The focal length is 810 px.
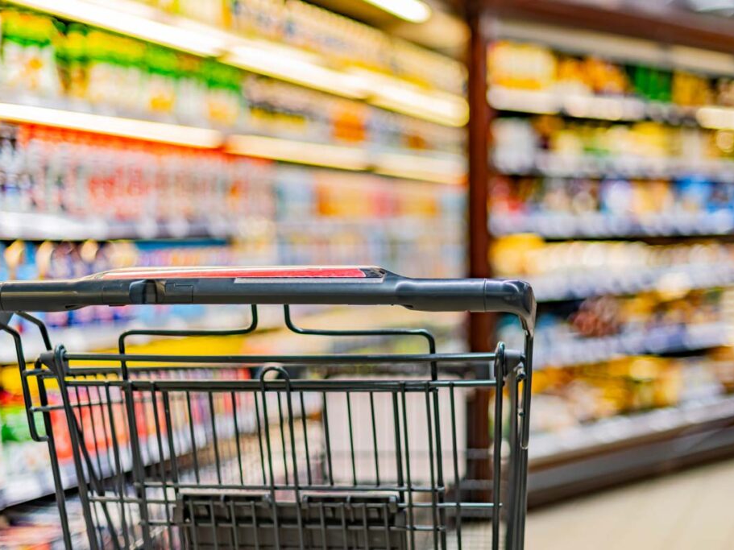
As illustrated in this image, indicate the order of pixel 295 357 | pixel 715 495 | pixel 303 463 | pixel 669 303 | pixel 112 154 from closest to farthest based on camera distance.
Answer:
pixel 295 357 → pixel 303 463 → pixel 112 154 → pixel 715 495 → pixel 669 303

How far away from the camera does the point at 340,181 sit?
3.65 m

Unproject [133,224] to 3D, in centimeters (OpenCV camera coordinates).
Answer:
(-70, -15, 242)

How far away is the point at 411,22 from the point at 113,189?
1731 mm

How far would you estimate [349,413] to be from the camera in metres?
1.04

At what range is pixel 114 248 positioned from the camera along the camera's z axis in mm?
2516

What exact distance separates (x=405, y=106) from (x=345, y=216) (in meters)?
0.71

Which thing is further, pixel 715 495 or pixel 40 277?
pixel 715 495

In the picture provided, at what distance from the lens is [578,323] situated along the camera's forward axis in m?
3.98

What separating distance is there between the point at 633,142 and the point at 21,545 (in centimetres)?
333

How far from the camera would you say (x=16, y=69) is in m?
2.10

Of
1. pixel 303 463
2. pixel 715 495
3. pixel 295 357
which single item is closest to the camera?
pixel 295 357

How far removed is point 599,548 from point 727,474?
1.30 metres

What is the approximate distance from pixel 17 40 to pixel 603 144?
283 cm

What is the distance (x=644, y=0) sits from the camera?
3728mm

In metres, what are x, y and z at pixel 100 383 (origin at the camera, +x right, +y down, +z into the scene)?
(-0.33, 0.14, 1.01)

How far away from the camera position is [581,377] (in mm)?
4156

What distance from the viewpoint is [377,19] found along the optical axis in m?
3.64

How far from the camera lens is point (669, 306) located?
14.5ft

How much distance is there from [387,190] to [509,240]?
0.65m

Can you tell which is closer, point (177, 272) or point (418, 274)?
point (177, 272)

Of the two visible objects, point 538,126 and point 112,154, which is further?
point 538,126

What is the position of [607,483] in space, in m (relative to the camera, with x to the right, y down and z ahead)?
(1.09, 0.94, 3.68)
